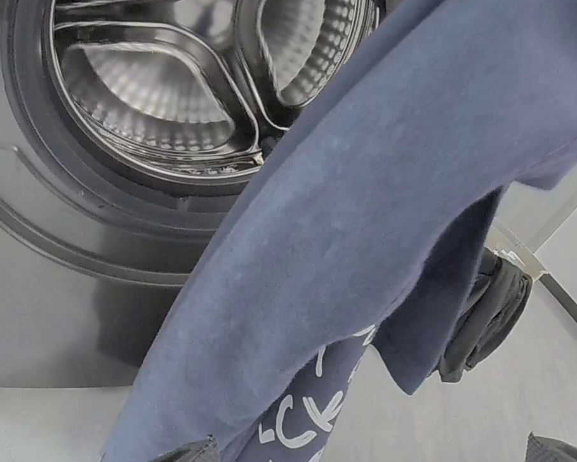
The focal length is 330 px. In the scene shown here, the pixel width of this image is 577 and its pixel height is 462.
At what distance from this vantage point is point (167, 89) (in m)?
0.522

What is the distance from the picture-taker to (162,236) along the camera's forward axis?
0.329 metres

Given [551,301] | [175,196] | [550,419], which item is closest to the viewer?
[175,196]

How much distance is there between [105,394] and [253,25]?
59.8 centimetres

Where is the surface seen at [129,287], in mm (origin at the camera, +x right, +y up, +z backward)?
(-174, -56, -348)

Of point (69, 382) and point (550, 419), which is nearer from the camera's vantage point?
point (69, 382)

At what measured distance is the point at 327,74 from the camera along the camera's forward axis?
1.828ft

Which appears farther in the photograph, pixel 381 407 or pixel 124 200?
pixel 381 407

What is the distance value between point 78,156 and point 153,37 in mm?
291

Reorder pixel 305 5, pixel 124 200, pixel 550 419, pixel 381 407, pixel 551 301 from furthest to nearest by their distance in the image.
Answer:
pixel 551 301
pixel 550 419
pixel 381 407
pixel 305 5
pixel 124 200

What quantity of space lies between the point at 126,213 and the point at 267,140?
0.336 metres

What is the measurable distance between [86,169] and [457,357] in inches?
27.74

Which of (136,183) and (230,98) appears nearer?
(136,183)

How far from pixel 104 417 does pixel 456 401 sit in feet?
2.583

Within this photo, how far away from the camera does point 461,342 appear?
1.962ft

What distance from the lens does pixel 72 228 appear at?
0.947ft

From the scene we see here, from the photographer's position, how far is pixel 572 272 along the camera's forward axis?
1724mm

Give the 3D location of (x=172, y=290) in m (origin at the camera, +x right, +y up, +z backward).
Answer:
(-0.133, -0.064, -0.370)

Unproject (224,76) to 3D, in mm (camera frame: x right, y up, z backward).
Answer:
(-110, 250, -528)

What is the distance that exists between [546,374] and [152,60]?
5.246 ft

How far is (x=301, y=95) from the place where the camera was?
1.902ft

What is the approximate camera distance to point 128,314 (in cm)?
37.1

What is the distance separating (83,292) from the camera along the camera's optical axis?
0.331 metres
